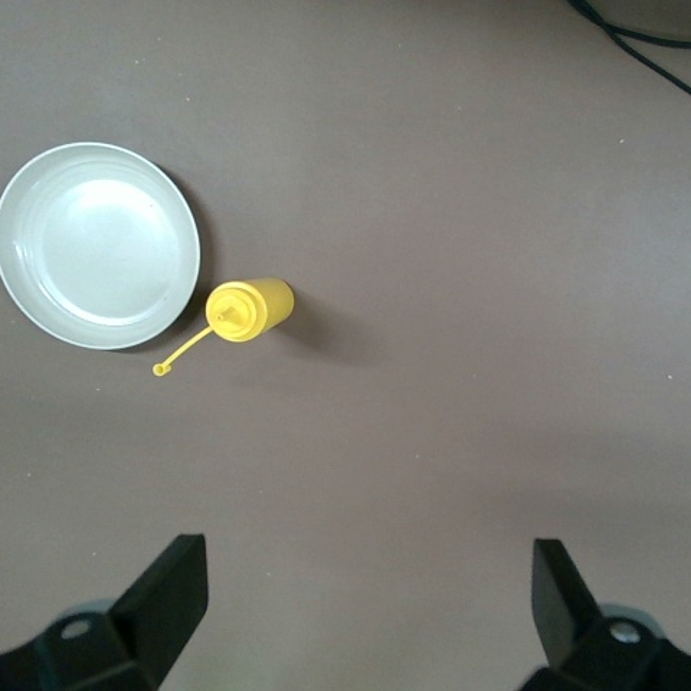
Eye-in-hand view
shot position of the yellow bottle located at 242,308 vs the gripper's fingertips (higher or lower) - higher
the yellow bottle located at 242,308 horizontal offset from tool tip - 115 millimeters to the left
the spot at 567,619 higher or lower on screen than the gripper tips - lower
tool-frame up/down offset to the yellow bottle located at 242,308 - 59 millimeters up
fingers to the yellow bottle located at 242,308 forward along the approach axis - 269 millimeters
